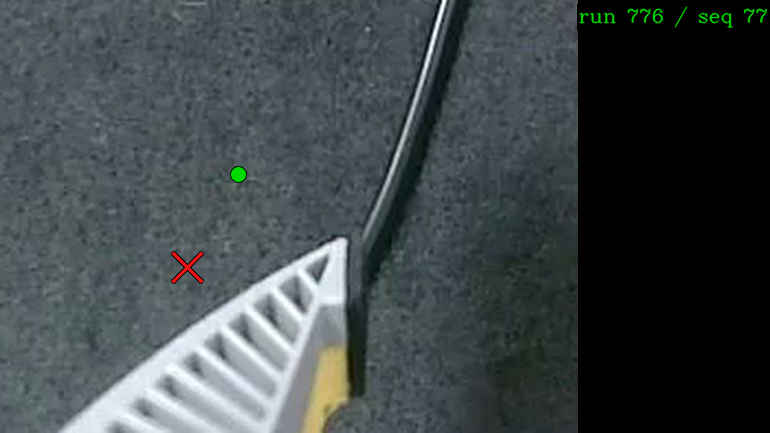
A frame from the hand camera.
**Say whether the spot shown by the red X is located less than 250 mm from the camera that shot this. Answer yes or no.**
Yes.

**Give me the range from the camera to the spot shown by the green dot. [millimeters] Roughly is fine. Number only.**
164

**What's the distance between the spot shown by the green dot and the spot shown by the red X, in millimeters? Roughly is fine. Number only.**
17

